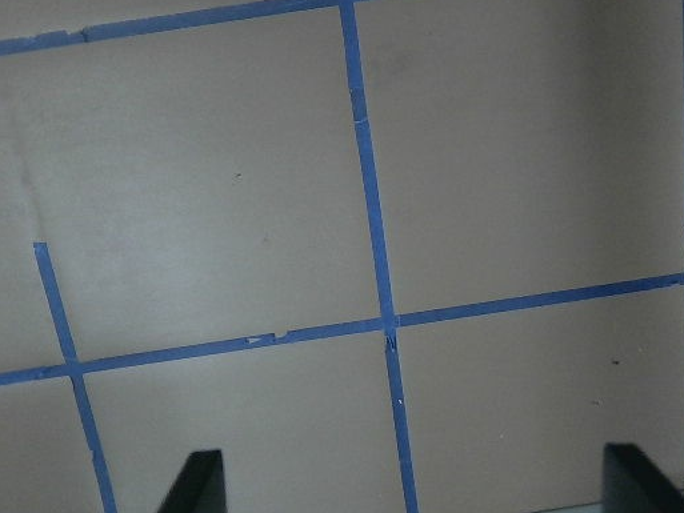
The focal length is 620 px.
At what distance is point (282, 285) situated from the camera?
47.3 centimetres

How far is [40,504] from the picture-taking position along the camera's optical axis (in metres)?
0.523

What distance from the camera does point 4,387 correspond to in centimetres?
49.4

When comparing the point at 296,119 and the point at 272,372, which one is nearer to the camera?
the point at 296,119

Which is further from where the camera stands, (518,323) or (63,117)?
(518,323)

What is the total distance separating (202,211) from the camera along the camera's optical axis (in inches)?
18.00

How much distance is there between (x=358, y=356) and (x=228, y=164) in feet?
0.582

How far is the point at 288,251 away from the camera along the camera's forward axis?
466 millimetres

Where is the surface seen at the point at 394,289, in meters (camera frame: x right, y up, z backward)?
(0.040, -0.025, -0.474)

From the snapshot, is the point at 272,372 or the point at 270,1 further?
the point at 272,372

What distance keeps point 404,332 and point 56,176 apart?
0.281 meters

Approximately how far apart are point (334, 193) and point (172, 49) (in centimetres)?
14.9

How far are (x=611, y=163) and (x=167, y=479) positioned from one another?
428mm

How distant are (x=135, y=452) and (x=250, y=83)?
0.307 m

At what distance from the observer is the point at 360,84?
1.420 feet

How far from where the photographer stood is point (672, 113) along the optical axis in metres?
0.438

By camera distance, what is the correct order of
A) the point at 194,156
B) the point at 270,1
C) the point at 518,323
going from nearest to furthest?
the point at 270,1, the point at 194,156, the point at 518,323

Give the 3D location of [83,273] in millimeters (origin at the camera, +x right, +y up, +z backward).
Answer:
(-193, -13, -470)

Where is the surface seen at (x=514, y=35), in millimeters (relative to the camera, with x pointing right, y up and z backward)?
(120, 154, -424)

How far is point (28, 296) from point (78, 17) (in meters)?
0.207

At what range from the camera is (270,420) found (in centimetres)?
50.3

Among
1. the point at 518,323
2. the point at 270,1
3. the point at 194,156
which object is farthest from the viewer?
the point at 518,323

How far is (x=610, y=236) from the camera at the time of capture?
18.23 inches
